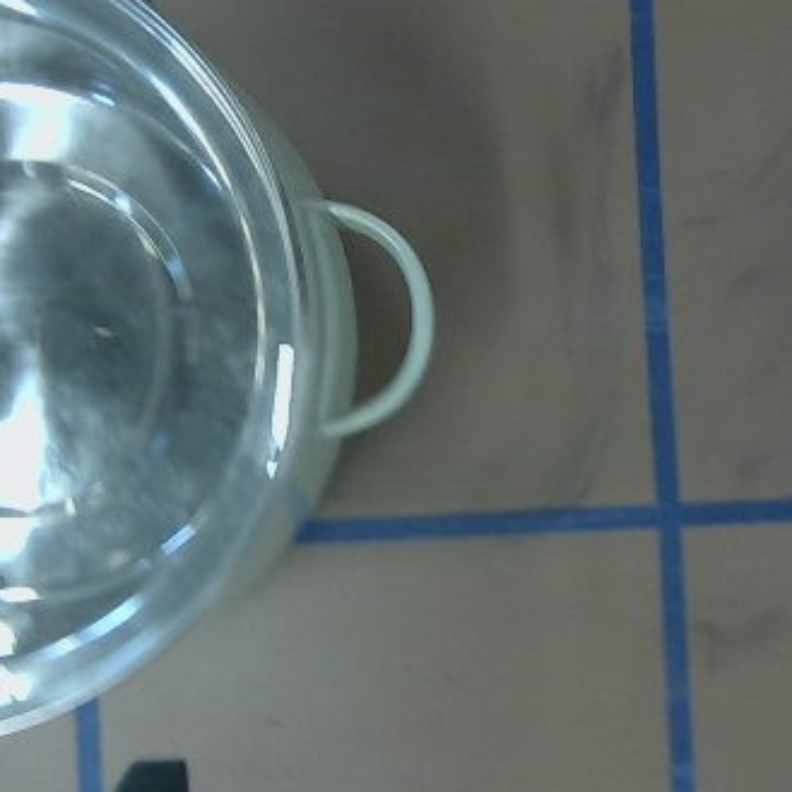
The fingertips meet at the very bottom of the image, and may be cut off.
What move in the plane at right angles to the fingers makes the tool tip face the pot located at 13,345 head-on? 0.161 metres left, 0.043 metres up
